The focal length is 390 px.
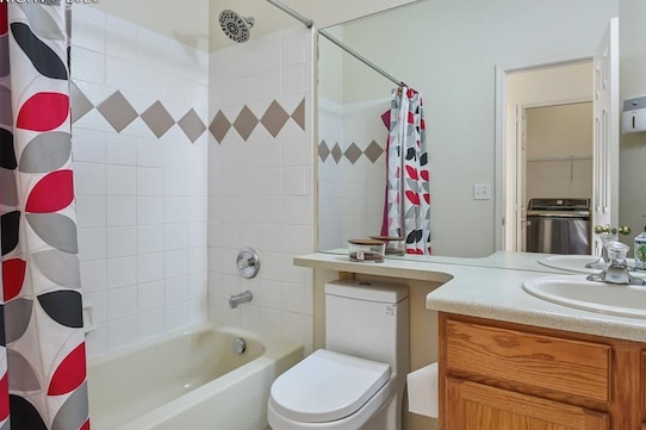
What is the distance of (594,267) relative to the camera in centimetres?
136

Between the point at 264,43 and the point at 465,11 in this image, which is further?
the point at 264,43

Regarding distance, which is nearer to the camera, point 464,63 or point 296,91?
point 464,63

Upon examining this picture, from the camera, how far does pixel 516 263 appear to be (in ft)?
4.89

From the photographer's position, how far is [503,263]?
1514mm

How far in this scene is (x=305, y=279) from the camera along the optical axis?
202 centimetres

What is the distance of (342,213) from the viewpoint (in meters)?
2.03

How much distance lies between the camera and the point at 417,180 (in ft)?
5.85

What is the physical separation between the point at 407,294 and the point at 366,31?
4.19 feet

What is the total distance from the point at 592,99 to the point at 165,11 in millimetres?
2112

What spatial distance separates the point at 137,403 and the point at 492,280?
68.4 inches

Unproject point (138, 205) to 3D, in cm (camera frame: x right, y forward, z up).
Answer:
(-95, 203, 5)

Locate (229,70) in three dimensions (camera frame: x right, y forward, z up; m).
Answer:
(-0.55, 2.29, 0.85)

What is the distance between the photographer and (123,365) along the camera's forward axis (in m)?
1.89

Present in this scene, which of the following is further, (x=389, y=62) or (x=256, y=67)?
(x=256, y=67)

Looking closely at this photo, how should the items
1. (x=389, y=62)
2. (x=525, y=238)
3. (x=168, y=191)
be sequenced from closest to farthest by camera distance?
(x=525, y=238)
(x=389, y=62)
(x=168, y=191)

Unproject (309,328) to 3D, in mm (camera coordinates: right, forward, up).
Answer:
(-69, 2001, -587)

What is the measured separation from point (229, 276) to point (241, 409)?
821 mm

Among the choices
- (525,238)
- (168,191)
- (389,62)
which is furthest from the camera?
(168,191)

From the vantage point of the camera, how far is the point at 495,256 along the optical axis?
5.11ft

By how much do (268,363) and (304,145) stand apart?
42.6 inches

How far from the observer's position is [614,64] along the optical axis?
131 centimetres

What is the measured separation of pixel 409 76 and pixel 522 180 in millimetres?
698
